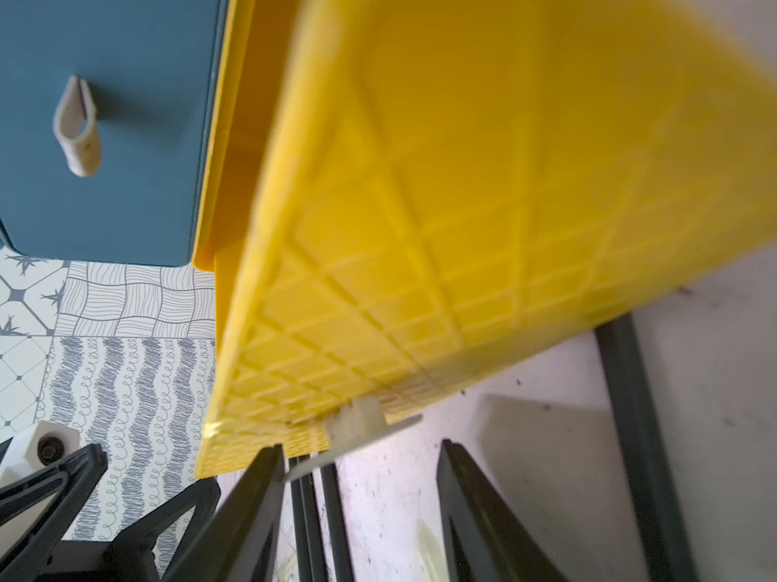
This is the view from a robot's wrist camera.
### Is the gripper currently to the right of the top drawer at (x=6, y=29), so that it must move left? Return JSON.
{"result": true}

